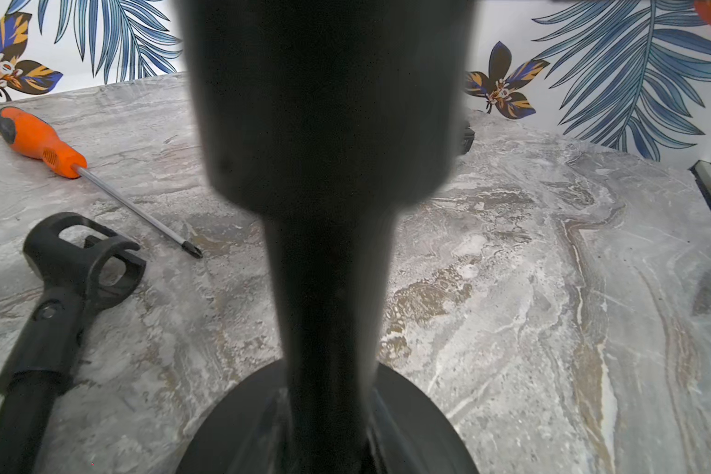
the stand pole at <16, 414> distance along gripper axis	0.4 inches
alignment offset from the tool axis to the microphone clip at <84, 257>	left: 4.7 inches, up: 0.3 inches
the orange screwdriver at <40, 142> distance from viewpoint	10.1 inches
lateral correction for the stand pole at <16, 414>	left
Image-frame vertical shift to point the gripper at the stand pole at <16, 414>	down
the orange screwdriver at <40, 142> horizontal offset from tool tip	left: 9.2 inches
in-hand camera vertical offset from the gripper's centerline to the orange screwdriver at <40, 142>	up: 1.3 inches
